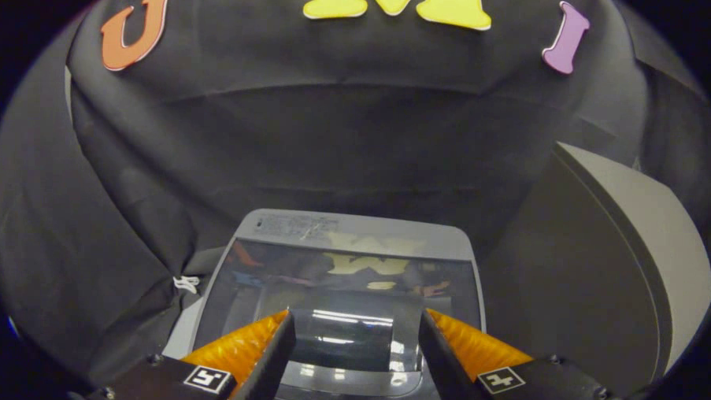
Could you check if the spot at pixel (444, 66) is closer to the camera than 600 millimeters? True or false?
true
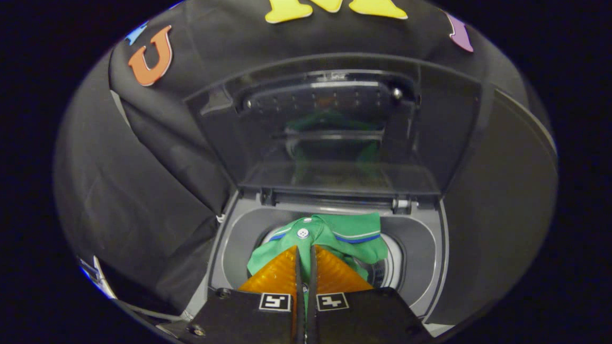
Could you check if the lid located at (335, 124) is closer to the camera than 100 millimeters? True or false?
false
